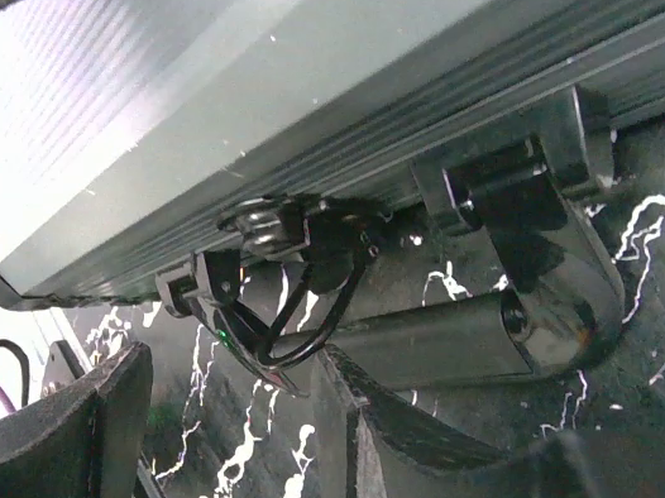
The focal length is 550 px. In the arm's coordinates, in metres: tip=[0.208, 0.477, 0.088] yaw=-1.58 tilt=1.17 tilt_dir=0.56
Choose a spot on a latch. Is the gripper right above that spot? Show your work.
Latch: at (276, 234)
Spot straight below the gripper: (387, 341)
Error right in the picture ≈ 0.013 m (measured in the arm's xy plane; from this camera angle, the point appears left of the landing spot)
Error up in the picture ≈ 0.031 m
Picture right, in the arm's axes = (cos(yaw), sin(yaw)) = (cos(-1.58), sin(-1.58)) = (-0.009, -1.000)
Picture up, in the arm's axes = (-sin(yaw), cos(yaw)) = (1.000, -0.009)
Move = error right * picture right + error up * picture up = 0.013 * (-0.009, -1.000) + 0.031 * (1.000, -0.009) = (0.031, -0.013) m
New position = tip + move = (0.208, 0.477) + (0.031, -0.013) = (0.239, 0.464) m
Length of the move = sqrt(0.031^2 + (-0.013)^2) = 0.034 m
Lined up (within 0.02 m)? 0.034 >= 0.02, so no
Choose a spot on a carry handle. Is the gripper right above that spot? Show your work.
Carry handle: at (465, 335)
Spot straight below the gripper: (387, 341)
Error right in the picture ≈ 0.043 m
Error up in the picture ≈ 0.004 m
Picture right, in the arm's axes = (cos(yaw), sin(yaw)) = (cos(-1.58), sin(-1.58)) = (-0.009, -1.000)
Picture up, in the arm's axes = (-sin(yaw), cos(yaw)) = (1.000, -0.009)
Move = error right * picture right + error up * picture up = 0.043 * (-0.009, -1.000) + 0.004 * (1.000, -0.009) = (0.004, -0.043) m
New position = tip + move = (0.208, 0.477) + (0.004, -0.043) = (0.212, 0.434) m
Length of the move = sqrt(0.004^2 + (-0.043)^2) = 0.043 m
Lined up (within 0.02 m)? 0.043 >= 0.02, so no
